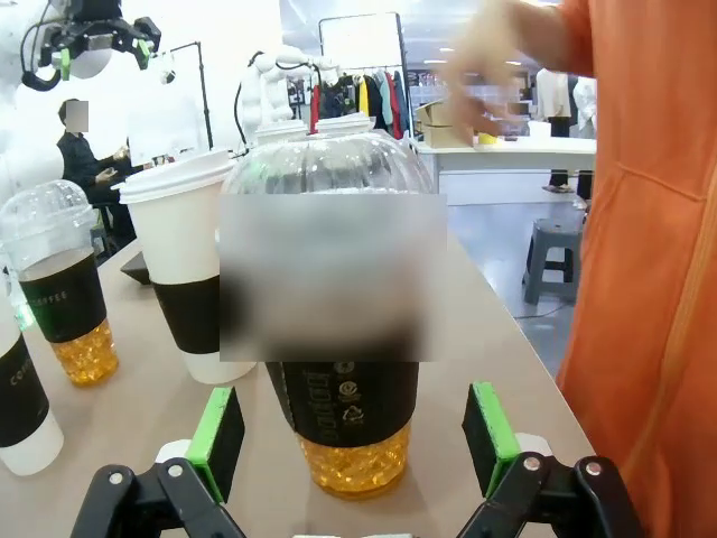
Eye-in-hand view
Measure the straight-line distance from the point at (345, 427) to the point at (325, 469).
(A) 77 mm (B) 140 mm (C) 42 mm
C

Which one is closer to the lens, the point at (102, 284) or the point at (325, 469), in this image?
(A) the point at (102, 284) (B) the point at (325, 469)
B

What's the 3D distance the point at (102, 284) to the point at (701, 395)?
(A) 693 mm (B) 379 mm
A

